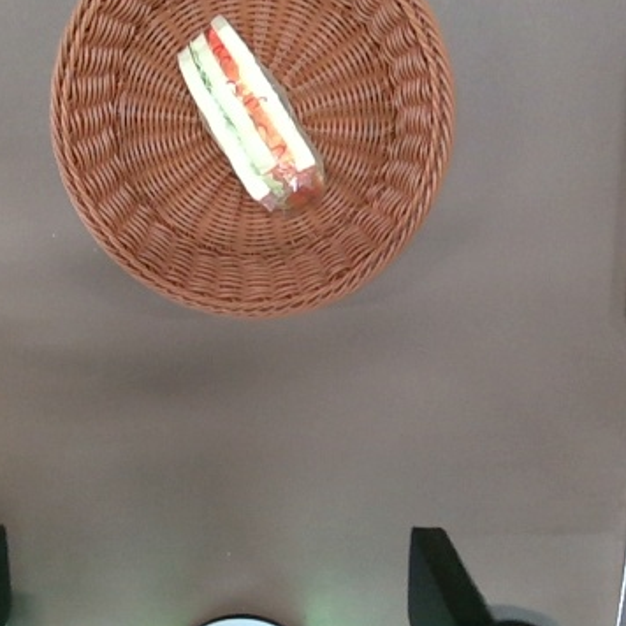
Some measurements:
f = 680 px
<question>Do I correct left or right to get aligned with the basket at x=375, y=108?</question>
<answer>Right, that's it.</answer>
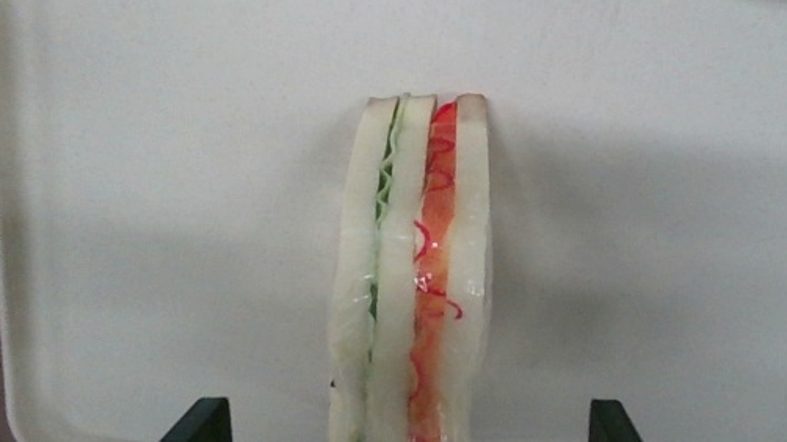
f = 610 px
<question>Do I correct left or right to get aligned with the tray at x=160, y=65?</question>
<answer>Left, that's it.</answer>
